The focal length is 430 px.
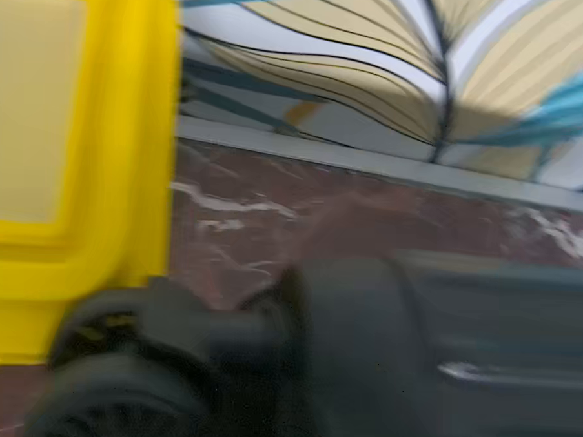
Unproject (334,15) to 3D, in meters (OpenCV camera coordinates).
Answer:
(0.026, -0.126, 0.294)

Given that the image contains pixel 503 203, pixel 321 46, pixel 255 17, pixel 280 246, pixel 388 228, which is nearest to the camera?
pixel 255 17

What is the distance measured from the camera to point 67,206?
0.140 m

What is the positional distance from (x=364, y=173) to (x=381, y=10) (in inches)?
5.86

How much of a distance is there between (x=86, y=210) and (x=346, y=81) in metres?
0.256

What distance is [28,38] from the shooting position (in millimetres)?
155

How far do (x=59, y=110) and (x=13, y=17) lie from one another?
0.043 meters

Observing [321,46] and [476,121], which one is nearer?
[321,46]

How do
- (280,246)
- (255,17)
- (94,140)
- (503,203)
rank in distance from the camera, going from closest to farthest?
(94,140)
(255,17)
(280,246)
(503,203)

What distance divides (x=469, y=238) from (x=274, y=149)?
190 millimetres

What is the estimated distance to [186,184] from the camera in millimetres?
346

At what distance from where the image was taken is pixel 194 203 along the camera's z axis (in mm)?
342

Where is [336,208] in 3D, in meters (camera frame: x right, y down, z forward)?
(0.035, -0.008, 0.383)

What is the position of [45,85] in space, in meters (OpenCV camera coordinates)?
(-0.093, -0.047, 0.152)

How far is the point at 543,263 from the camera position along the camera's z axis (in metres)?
0.432

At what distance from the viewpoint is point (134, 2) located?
170 mm

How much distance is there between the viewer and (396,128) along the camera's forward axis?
40.6 centimetres

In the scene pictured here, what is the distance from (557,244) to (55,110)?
448mm

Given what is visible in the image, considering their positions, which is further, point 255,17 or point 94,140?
point 255,17

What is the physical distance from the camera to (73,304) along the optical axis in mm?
135

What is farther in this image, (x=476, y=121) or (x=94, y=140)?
(x=476, y=121)

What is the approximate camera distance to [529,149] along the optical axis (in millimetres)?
432

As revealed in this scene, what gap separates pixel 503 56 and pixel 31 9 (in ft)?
1.003
